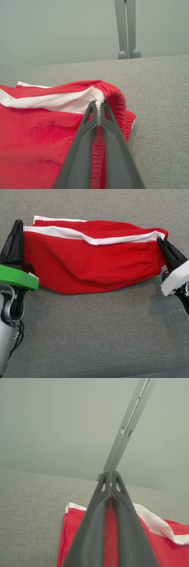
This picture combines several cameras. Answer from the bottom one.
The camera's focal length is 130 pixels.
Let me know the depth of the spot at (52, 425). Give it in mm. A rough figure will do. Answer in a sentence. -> It's roughly 540 mm from the lens.
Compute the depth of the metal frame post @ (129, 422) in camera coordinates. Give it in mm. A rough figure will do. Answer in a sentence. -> It's 589 mm away.
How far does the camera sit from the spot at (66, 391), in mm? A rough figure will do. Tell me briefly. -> Roughly 480 mm.
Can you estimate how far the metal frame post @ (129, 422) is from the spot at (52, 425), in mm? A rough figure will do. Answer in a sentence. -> I'd say 346 mm.
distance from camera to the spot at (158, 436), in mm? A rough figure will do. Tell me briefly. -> About 646 mm from the camera.
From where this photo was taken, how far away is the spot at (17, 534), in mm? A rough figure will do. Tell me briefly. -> Estimated at 203 mm.
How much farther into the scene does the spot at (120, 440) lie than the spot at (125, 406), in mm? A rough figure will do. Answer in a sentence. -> The gap is 85 mm.
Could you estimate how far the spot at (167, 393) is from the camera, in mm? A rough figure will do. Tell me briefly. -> Maybe 539 mm.
